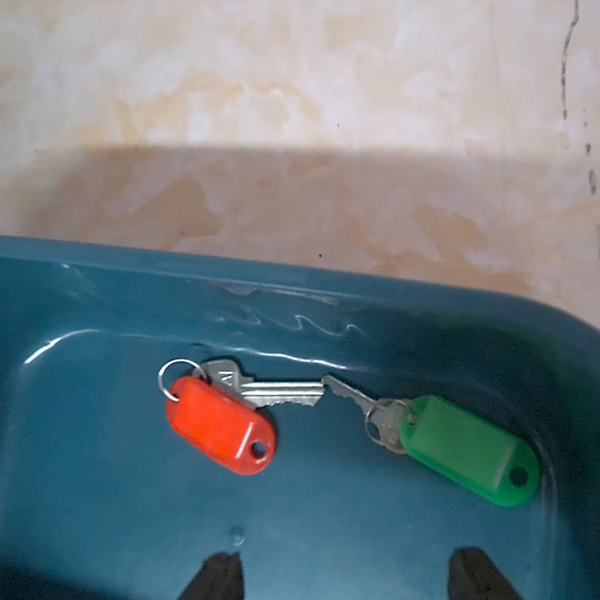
Operator: In an image editor, if I drag the green-tagged key seen at [483, 457] horizontally until it overlaps the gripper, which direction, left or right, do I drag?
Robot: left
Operator: In pixel coordinates, is x of the red-tagged key seen at [227, 429] minus x of the green-tagged key seen at [483, 457] positive or negative?
Robot: negative
